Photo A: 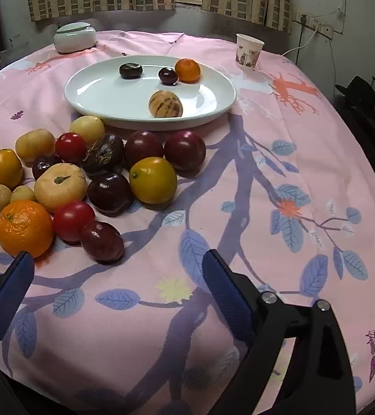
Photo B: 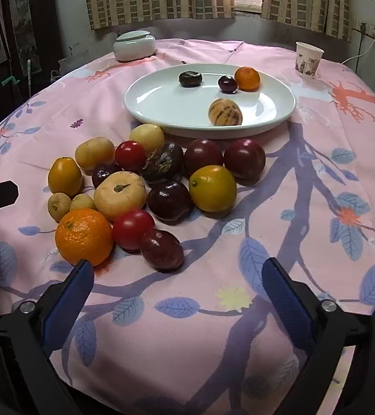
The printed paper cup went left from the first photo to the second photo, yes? No
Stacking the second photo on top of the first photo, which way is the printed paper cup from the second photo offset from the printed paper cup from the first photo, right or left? Right
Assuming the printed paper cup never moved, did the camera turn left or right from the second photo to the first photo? Right
